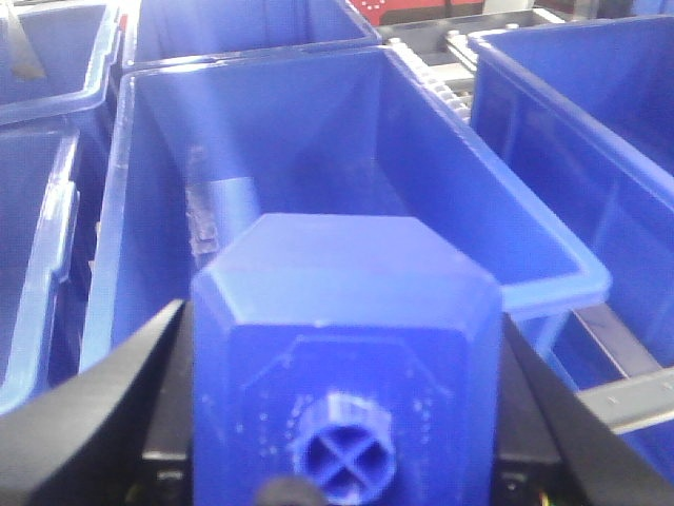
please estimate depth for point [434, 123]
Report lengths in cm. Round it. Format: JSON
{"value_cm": 55}

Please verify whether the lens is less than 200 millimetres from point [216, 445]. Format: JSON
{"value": true}

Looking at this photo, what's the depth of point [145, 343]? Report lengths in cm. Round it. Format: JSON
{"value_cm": 9}

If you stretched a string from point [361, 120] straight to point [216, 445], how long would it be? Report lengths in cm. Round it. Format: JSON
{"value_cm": 70}

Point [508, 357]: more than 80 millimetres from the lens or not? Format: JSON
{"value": true}

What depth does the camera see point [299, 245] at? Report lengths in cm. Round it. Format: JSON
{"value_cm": 9}

